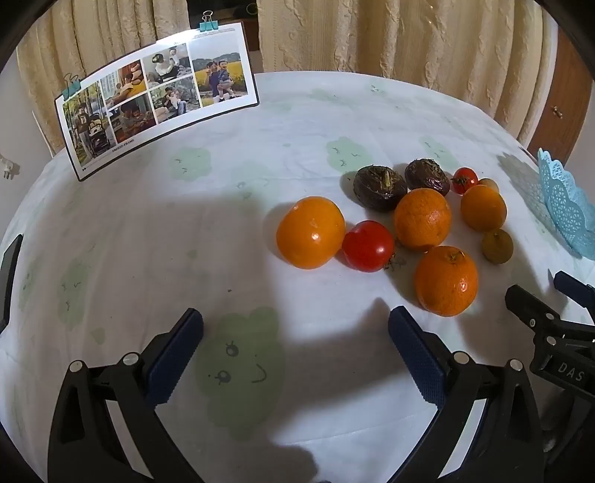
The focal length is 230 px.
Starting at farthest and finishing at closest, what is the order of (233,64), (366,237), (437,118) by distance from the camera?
(437,118) > (233,64) > (366,237)

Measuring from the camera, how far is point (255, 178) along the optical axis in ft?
0.58

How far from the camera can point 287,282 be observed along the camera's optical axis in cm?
12.3

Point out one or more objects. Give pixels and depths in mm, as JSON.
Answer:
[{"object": "photo collage card", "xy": [156, 100], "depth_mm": 213}]

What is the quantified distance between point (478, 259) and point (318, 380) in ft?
0.45

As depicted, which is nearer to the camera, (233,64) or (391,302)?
(391,302)

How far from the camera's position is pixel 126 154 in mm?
229

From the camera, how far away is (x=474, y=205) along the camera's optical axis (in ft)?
0.43

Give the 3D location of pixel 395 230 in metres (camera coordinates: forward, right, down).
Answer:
(0.131, 0.061, -0.009)

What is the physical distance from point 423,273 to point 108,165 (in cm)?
36.3

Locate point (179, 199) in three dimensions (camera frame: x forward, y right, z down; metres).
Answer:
(0.166, -0.094, -0.038)

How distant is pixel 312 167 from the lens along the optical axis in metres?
0.18

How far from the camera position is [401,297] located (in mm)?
116

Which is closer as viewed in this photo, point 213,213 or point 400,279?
point 400,279

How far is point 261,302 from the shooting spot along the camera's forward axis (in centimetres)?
11.6

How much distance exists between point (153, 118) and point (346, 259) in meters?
0.29

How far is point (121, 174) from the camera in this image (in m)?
0.20

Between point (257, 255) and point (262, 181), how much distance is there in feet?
0.23
